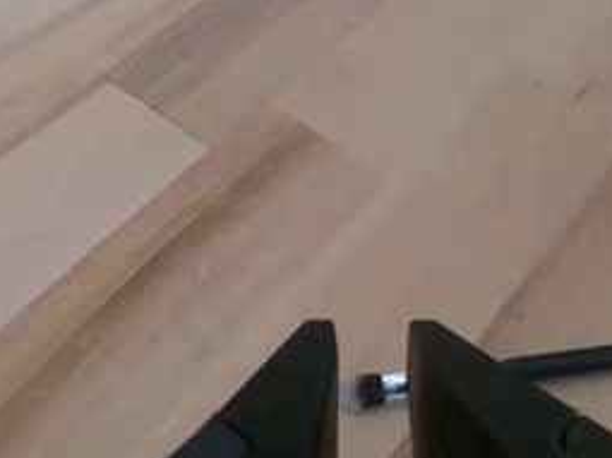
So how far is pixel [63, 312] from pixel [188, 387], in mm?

37

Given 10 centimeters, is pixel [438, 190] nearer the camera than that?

No.

